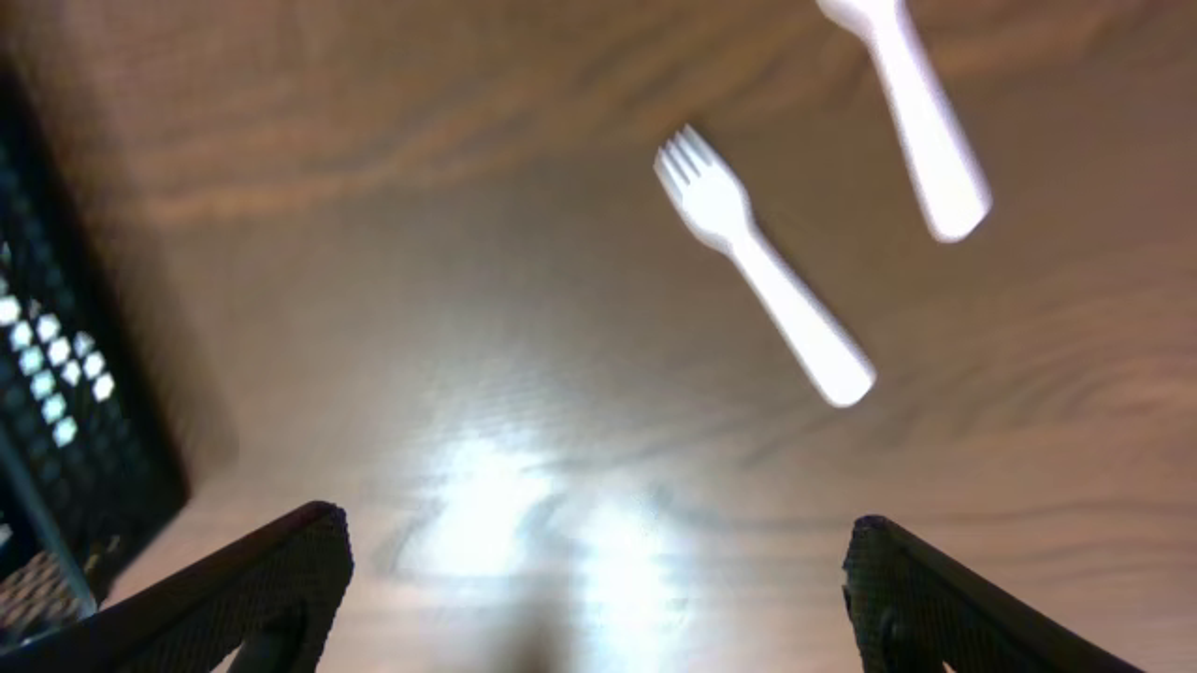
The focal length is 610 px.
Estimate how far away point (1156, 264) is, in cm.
28.2
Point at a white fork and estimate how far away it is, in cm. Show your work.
Location: (704, 189)
Edges: (669, 141), (855, 401)
Size in pixels = sqrt((855 - 669)^2 + (401 - 141)^2) = 320 px
True size: about 16.2 cm
Depth = focal length * true size / size in pixels = 610 * 16.2 / 320 = 30.9 cm
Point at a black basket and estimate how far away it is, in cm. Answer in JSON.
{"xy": [94, 486], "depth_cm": 30.4}
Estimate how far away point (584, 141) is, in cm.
28.9
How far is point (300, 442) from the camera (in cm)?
34.6
